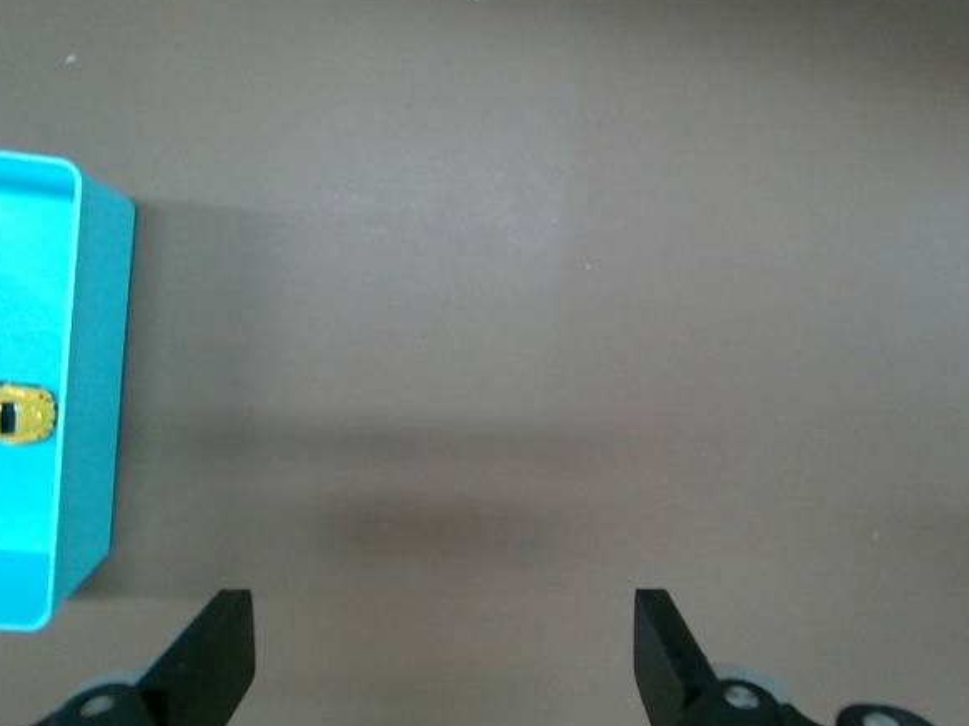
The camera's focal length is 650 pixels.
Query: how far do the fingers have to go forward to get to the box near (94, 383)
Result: about 30.7 centimeters
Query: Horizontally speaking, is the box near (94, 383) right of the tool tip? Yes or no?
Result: no
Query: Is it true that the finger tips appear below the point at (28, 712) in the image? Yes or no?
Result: no
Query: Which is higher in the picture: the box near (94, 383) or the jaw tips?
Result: the box near (94, 383)
